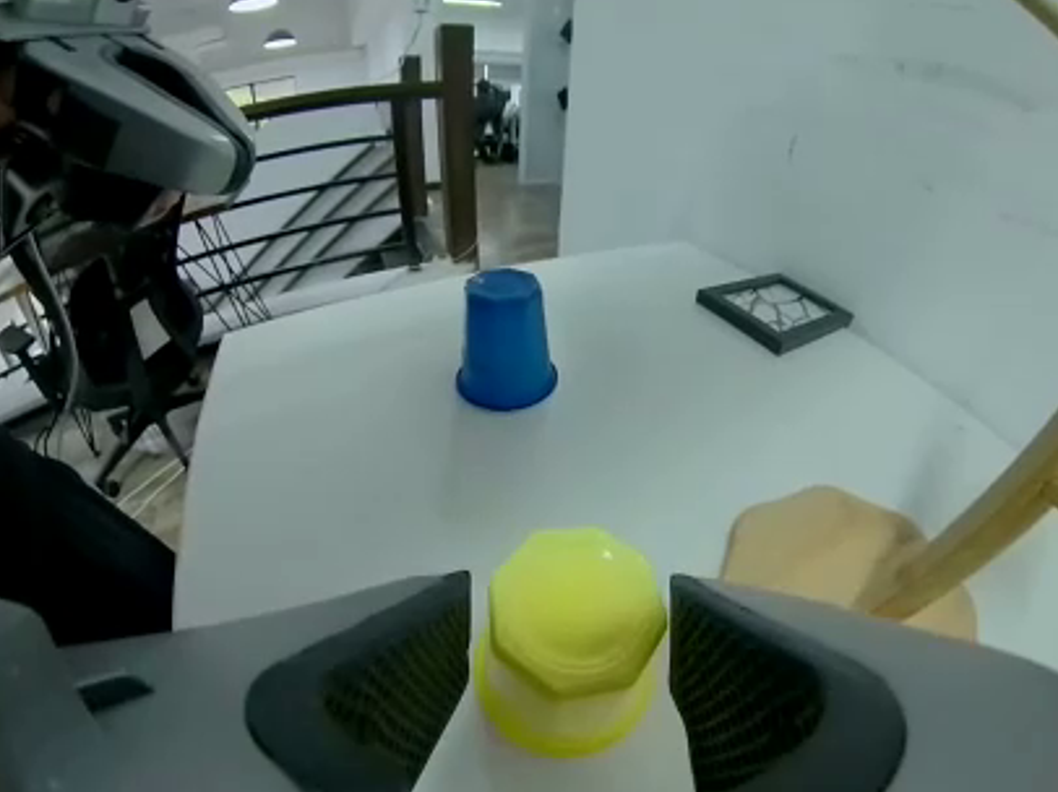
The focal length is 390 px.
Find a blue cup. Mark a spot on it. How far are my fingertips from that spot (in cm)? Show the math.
Where the fingertips would meet: at (547, 574), depth ≈ 10.7 cm
Blue cup: at (506, 373), depth ≈ 25.2 cm
Ahead = object depth − fingertip depth = 25.2 − 10.7 = 14.5 cm
Right of the fingertips ≈ -3.5 cm
Down from the fingertips ≈ -6.4 cm
Straight-line distance = √(ahead² + right² + down²) = √(14.5² + (-3.5)² + (-6.4)²) = 16.2 cm
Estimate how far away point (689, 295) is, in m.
0.416
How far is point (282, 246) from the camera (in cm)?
188.9
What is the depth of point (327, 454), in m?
0.223
